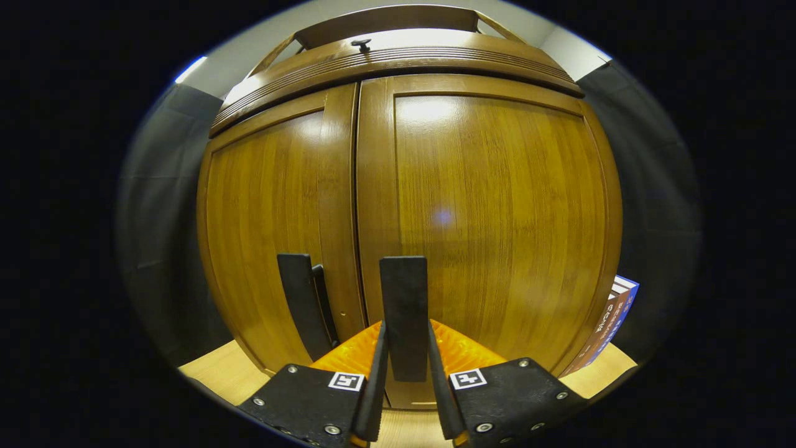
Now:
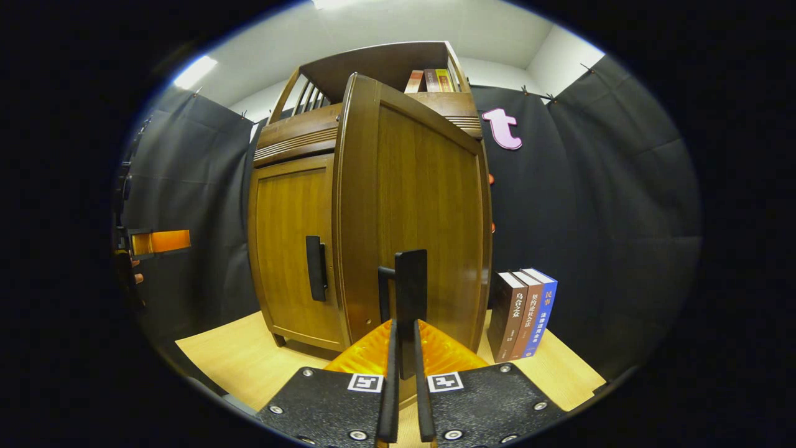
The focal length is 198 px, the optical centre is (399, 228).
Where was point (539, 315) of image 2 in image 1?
[615, 324]
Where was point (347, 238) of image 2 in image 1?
moved
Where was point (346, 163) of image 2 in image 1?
moved
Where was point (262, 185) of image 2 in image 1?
[216, 160]
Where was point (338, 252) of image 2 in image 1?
moved
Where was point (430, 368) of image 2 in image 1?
on the gripper
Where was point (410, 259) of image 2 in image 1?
moved
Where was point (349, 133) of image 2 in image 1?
moved
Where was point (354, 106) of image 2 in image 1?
moved
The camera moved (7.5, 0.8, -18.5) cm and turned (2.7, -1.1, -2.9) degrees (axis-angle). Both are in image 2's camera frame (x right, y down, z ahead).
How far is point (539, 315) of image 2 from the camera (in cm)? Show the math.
Match in image 1: (615, 324)
Lens distortion: too large to triangulate
Estimated depth ≈ 29.6 cm
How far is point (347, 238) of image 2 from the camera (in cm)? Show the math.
Match in image 1: it moved, so can't triangulate
Estimated depth ≈ 13.5 cm
